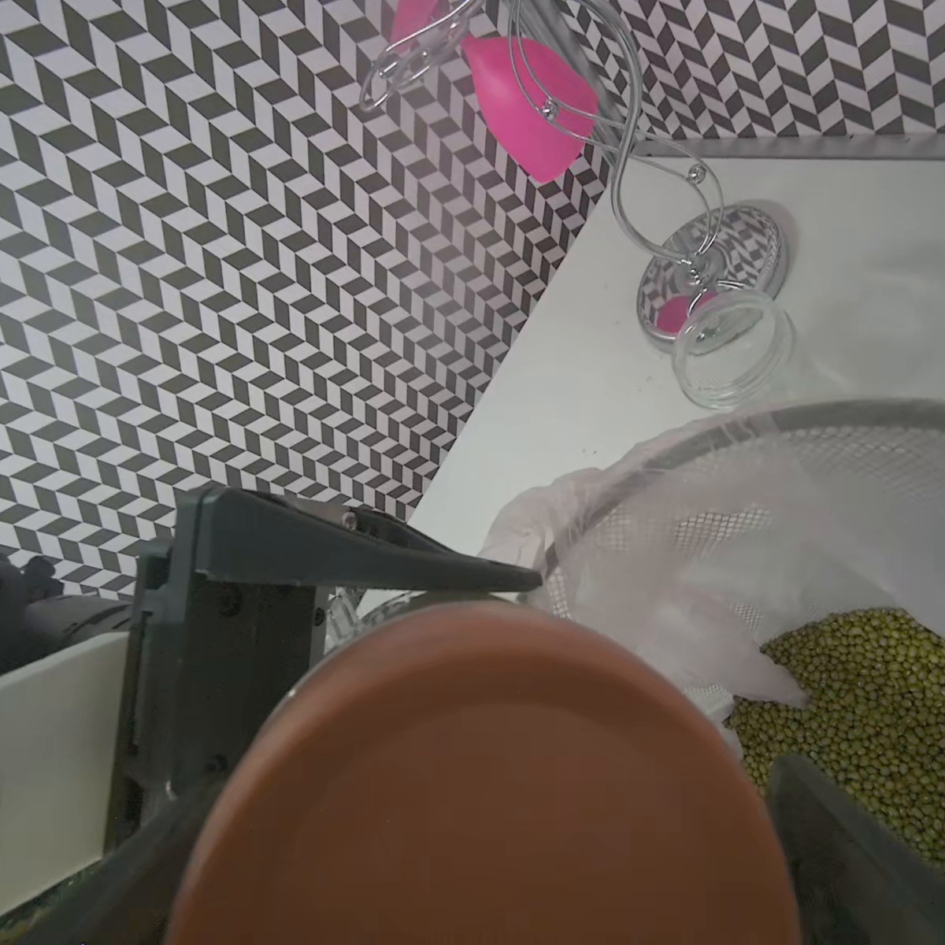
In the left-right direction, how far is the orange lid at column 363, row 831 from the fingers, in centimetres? It comes to 1.6 cm to the left.
